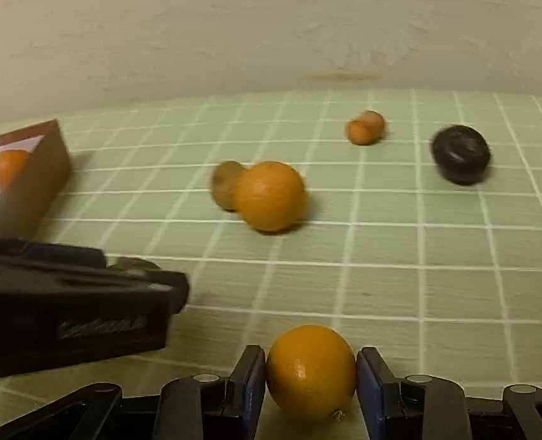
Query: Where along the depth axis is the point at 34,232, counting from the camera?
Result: 12.0 inches.
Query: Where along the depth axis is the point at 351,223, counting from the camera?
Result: 10.3 inches.
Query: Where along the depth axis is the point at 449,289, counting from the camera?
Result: 8.2 inches.
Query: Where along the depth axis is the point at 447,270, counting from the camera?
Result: 8.6 inches.
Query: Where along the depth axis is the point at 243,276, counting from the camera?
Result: 9.4 inches.
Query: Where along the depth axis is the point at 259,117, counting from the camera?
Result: 15.7 inches.
